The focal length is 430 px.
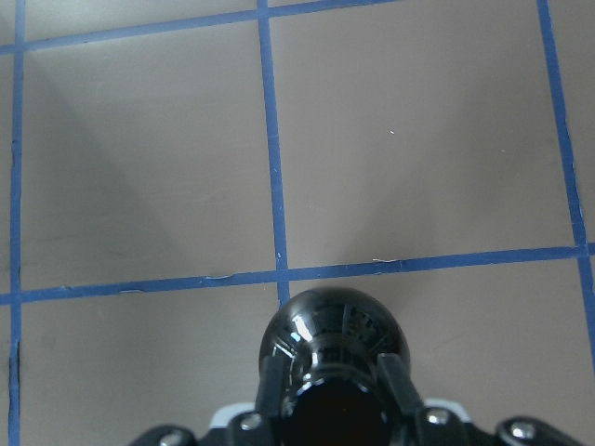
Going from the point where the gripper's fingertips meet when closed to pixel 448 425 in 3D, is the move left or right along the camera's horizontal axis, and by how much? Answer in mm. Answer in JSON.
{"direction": "right", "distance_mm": 26}

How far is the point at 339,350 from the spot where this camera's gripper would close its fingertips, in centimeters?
1.2

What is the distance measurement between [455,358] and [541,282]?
0.092 m

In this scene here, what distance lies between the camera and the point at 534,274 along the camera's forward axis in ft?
1.128

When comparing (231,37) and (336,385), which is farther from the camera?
(231,37)

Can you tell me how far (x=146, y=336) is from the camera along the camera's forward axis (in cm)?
36.8

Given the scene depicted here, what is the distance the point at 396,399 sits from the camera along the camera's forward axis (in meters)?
0.127

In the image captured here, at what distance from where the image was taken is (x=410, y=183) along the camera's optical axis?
36.3cm

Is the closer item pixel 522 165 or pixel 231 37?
pixel 522 165

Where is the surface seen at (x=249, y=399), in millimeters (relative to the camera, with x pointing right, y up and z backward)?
(-44, -147, -354)

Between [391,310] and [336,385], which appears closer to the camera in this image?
[336,385]

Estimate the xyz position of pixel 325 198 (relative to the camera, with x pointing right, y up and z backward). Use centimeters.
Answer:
(2.0, 1.9, -36.9)

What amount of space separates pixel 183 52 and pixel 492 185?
0.299m

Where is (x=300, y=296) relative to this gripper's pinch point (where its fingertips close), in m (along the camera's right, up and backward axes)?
(-0.012, 0.021, -0.061)

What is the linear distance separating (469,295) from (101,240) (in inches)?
12.57

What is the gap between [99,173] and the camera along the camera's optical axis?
0.392 meters

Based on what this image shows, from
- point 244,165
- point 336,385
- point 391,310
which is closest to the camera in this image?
point 336,385

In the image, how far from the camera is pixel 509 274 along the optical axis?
0.346m

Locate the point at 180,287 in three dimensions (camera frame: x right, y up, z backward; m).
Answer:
(-0.105, -0.058, -0.371)

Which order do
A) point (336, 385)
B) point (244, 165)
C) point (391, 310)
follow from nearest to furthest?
point (336, 385), point (391, 310), point (244, 165)

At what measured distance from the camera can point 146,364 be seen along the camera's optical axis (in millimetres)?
365

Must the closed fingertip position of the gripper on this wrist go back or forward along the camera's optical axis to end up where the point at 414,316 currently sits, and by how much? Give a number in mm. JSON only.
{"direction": "forward", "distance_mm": 189}

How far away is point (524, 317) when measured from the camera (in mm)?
341

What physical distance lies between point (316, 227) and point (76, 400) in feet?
0.833

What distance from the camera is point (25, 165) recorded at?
40.0cm

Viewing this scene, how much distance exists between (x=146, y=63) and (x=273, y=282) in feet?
0.774

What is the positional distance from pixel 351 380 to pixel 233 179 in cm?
26.9
